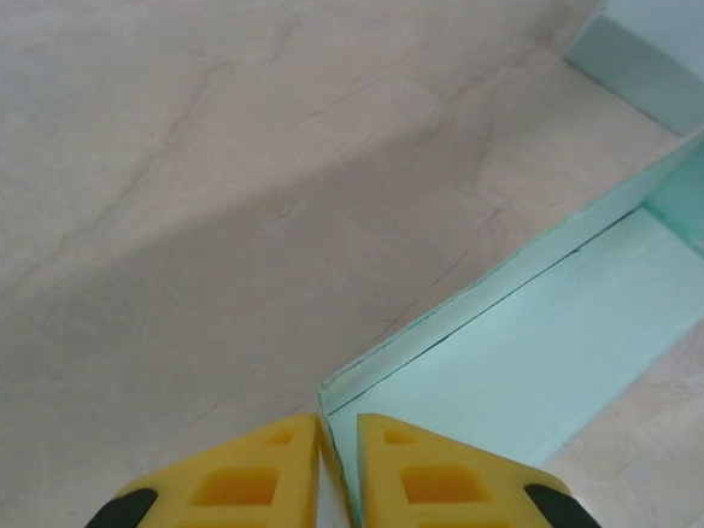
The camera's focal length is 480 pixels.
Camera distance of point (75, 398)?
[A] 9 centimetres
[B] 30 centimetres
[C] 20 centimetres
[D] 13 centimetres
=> C
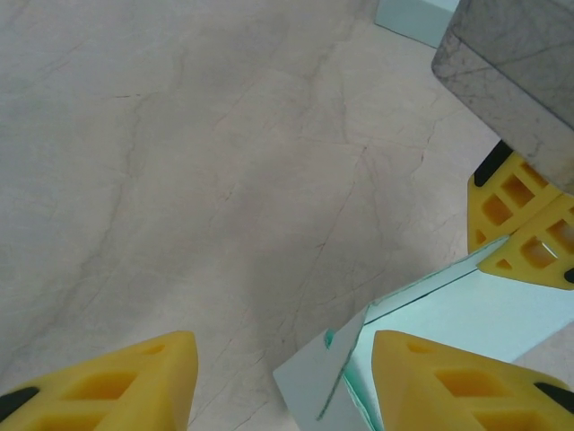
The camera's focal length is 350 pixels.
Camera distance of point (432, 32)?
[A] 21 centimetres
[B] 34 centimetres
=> B
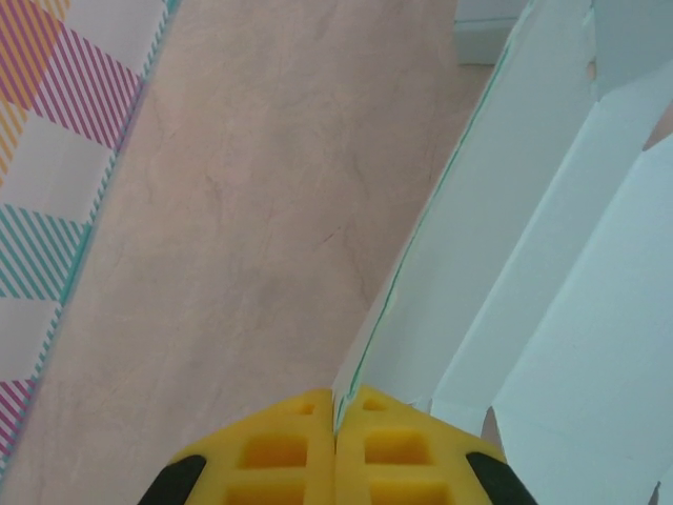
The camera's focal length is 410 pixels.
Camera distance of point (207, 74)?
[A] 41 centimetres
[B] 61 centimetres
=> A
